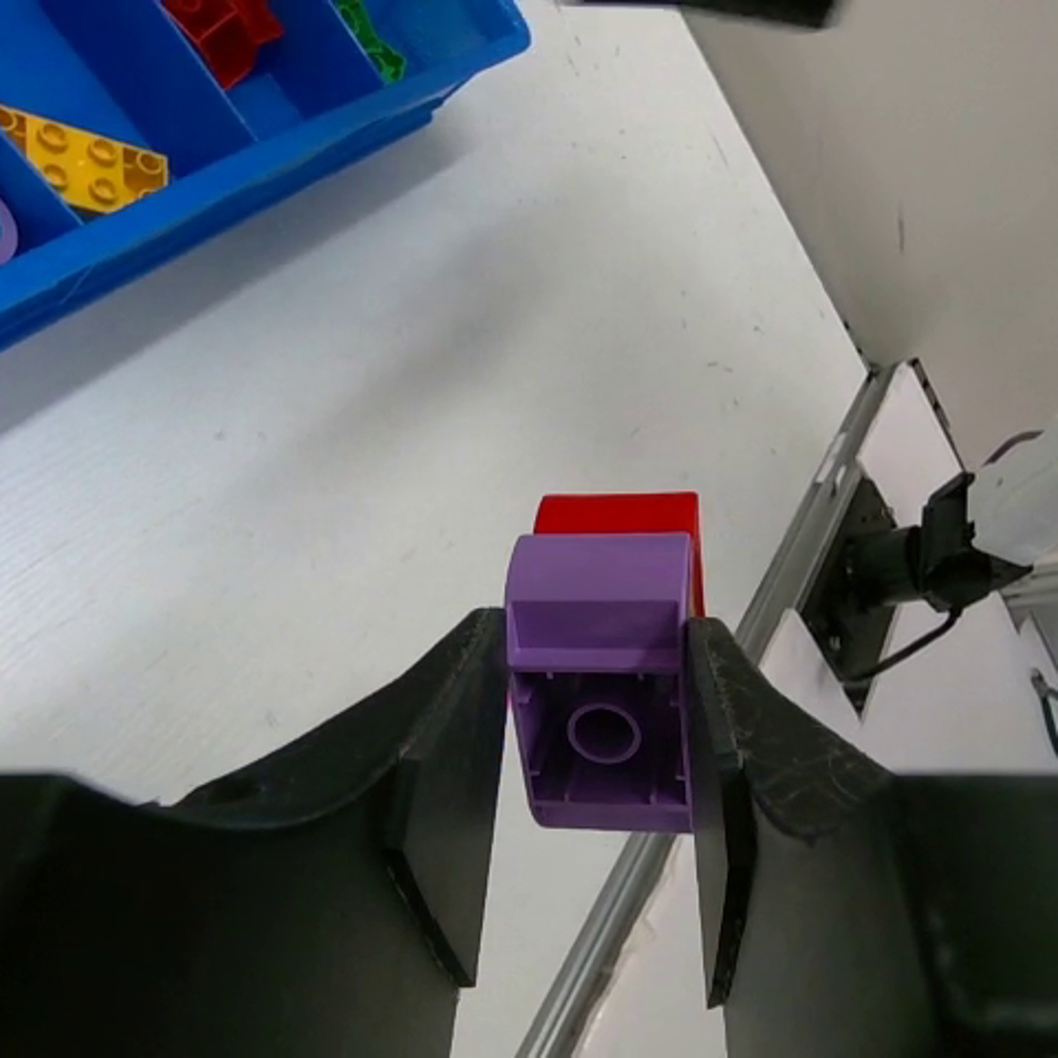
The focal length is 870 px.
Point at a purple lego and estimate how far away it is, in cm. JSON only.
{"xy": [598, 605], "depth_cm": 14.6}
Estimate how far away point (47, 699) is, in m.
0.301
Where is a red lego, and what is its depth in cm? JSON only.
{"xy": [633, 512], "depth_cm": 16.9}
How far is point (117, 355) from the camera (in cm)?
34.1
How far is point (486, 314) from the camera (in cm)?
49.3
